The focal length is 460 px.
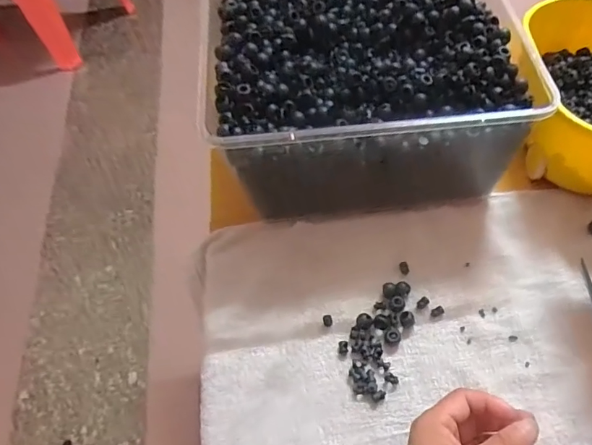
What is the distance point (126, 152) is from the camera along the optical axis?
4.380 feet

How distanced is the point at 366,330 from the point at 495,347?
0.122 metres

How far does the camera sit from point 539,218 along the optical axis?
1.522ft

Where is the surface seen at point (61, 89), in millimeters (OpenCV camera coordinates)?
(-815, -458, 1908)

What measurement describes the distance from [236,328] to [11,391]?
0.733m

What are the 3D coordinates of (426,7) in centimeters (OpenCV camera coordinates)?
(14.2, -22.5, 50.0)

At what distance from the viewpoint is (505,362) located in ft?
1.243

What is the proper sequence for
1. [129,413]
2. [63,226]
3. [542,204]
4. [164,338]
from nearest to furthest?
1. [542,204]
2. [129,413]
3. [164,338]
4. [63,226]

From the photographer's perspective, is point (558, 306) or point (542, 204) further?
point (542, 204)

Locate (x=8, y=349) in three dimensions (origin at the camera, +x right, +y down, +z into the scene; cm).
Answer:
(-54.4, 25.5, 97.3)

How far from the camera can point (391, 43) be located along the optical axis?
491mm

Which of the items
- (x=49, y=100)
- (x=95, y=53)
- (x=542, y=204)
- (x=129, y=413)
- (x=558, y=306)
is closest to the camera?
(x=558, y=306)

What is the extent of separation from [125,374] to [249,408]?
652 millimetres

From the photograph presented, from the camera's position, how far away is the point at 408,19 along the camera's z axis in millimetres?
495

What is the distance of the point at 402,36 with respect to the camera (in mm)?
493

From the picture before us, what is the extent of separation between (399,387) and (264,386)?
0.119 meters

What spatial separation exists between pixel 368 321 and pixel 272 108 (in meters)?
0.215

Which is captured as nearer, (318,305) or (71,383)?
(318,305)

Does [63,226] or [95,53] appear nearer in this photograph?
[63,226]

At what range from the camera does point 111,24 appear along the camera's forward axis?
1.693 m

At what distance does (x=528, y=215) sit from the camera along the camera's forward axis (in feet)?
1.531

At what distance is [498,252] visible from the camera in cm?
44.4

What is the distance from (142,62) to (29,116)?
428 mm
